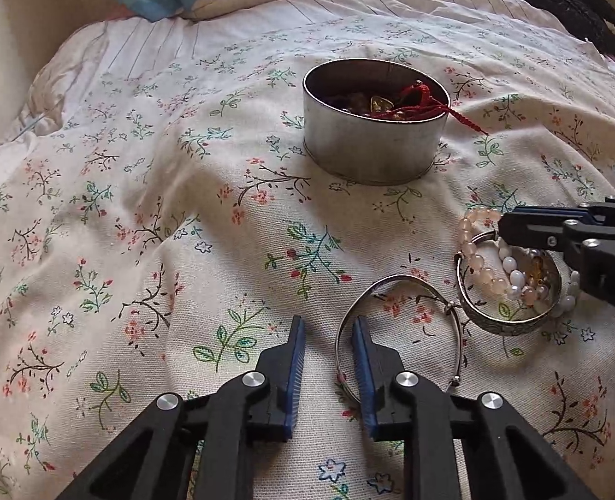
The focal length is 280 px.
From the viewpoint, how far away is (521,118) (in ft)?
0.559

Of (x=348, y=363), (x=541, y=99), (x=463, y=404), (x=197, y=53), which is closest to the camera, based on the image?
(x=463, y=404)

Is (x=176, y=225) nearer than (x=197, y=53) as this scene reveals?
Yes

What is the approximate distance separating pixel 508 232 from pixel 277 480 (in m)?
0.153

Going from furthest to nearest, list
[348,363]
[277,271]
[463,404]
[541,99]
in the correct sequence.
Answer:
[541,99], [277,271], [348,363], [463,404]

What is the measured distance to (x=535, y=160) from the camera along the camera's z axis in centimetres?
15.5

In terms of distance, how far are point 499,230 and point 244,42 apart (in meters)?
0.469

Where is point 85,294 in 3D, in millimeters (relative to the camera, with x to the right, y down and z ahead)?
(-160, 31, 155)

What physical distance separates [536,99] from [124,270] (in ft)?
1.176

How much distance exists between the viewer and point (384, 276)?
0.133 metres

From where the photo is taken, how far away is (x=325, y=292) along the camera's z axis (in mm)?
127

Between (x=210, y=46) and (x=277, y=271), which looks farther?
(x=210, y=46)

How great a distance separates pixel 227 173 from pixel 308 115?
6.1cm

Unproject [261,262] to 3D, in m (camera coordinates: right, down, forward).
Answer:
(-0.023, 0.006, 0.138)

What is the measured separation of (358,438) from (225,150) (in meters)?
0.176

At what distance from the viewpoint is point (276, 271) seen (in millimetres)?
134

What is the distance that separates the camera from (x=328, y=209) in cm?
15.7

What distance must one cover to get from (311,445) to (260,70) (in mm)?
332

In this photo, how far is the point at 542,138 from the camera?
0.156 meters

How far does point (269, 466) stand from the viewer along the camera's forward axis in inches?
2.90

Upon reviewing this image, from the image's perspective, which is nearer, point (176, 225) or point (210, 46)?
point (176, 225)

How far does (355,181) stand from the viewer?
6.84 inches

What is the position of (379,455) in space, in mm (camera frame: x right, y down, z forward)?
(25, 74, 80)
